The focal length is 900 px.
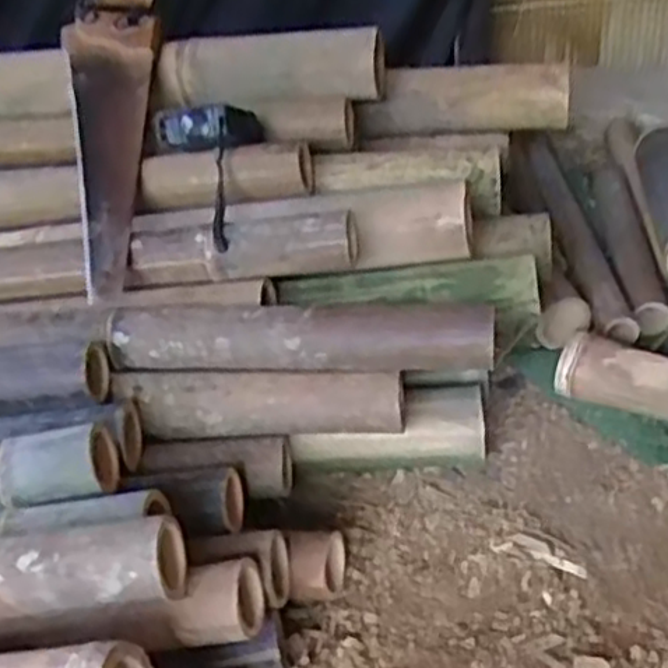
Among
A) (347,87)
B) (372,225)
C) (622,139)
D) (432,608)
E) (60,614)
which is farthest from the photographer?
(622,139)

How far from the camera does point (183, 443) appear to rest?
85.1 centimetres

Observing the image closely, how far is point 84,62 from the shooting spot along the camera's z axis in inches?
41.48

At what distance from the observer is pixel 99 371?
2.666 feet

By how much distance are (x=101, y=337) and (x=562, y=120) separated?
59.9 cm

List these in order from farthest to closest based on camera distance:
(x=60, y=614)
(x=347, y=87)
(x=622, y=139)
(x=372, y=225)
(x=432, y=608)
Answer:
(x=622, y=139)
(x=347, y=87)
(x=372, y=225)
(x=432, y=608)
(x=60, y=614)

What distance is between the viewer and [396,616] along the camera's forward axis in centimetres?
77.1

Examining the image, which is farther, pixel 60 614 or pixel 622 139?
pixel 622 139

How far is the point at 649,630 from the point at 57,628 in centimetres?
46.9

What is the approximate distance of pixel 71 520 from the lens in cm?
66.5

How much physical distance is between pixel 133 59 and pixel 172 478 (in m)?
0.503

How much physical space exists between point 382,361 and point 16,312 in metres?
0.364

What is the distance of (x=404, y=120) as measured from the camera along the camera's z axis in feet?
3.709

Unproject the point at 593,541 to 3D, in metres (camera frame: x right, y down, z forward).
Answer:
(0.237, 0.190, 0.809)

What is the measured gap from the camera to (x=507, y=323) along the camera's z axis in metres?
0.898

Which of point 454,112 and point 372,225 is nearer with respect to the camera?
point 372,225

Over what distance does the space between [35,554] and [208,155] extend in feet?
1.485

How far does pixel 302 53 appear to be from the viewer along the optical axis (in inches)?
40.61

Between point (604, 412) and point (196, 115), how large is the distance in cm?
51.3

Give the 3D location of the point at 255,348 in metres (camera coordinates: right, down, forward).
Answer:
(-0.071, 0.013, 0.819)

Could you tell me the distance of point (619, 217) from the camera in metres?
1.178

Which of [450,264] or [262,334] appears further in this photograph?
[450,264]

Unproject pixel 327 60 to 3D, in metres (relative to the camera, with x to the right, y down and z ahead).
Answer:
(-0.006, -0.303, 1.022)
